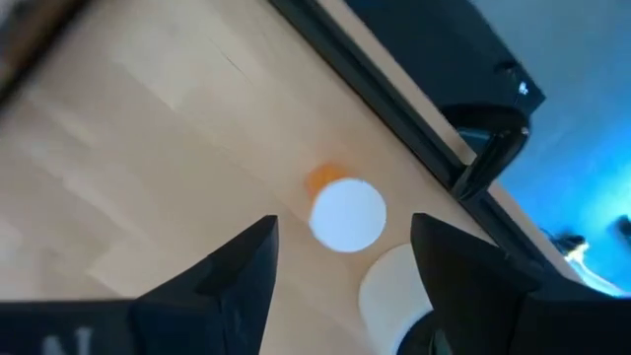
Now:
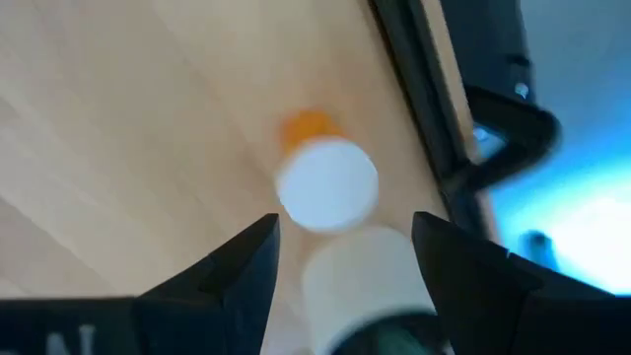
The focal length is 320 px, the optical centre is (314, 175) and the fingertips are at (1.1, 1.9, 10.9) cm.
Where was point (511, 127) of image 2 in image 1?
[489, 128]
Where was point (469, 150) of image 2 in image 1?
[462, 157]
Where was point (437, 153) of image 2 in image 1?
[437, 168]
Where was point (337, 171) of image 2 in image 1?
[350, 199]
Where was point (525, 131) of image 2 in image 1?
[498, 126]
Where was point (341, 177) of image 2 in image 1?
[355, 203]
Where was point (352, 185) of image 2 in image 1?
[366, 208]
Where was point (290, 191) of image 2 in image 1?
[321, 225]
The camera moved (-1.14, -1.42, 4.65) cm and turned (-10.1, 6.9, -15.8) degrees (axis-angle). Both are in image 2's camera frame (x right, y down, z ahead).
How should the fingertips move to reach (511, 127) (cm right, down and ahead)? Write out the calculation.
Same point in image 1: (489, 128)
Lens distortion: small
Without the rotation = (489, 128) rotated by (10.1, -6.9, 15.8) degrees = (460, 117)
Parallax in x = 460 − 511 = -51 px
Pixels from centre = 460 − 314 = 146 px
Depth = (focal length × move right − pixels from centre × move ahead) ÷ parallax = (320 × (-1.14) − 146 × 4.65) ÷ (-51) = (-364.8 − 678.9) ÷ (-51) = -1043.7 ÷ (-51) = 20.5 cm
Right of the camera = (x − centre x) × depth ÷ focal length = (511 − 314) × 20.5 ÷ 320 = 12.6 cm
Down from the camera = (y − centre y) × depth ÷ focal length = (127 − 175) × 20.5 ÷ 320 = -3.1 cm
Offset = (right, down, depth) − fingertips = (12.6, -3.1, 20.5) − (1.1, 1.9, 10.9) = (11.5, -5.0, 9.6) cm
Would the fingertips close on that exact spot? no
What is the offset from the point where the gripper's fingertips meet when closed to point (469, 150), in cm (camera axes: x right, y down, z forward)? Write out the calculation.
Same point in image 1: (462, 157)
Lens distortion: small
Without the rotation = (462, 157) rotated by (10.1, -6.9, 15.8) degrees = (426, 137)
Parallax in x = 426 − 469 = -43 px
Pixels from centre = 426 − 314 = 112 px
Depth = (focal length × move right − pixels from centre × move ahead) ÷ parallax = (320 × (-1.14) − 112 × 4.65) ÷ (-43) = (-364.8 − 520.8) ÷ (-43) = -885.6 ÷ (-43) = 20.6 cm
Right of the camera = (x − centre x) × depth ÷ focal length = (469 − 314) × 20.6 ÷ 320 = 10.0 cm
Down from the camera = (y − centre y) × depth ÷ focal length = (150 − 175) × 20.6 ÷ 320 = -1.6 cm
Offset = (right, down, depth) − fingertips = (10.0, -1.6, 20.6) − (1.1, 1.9, 10.9) = (8.9, -3.5, 9.7) cm
Would the fingertips close on that exact spot? no
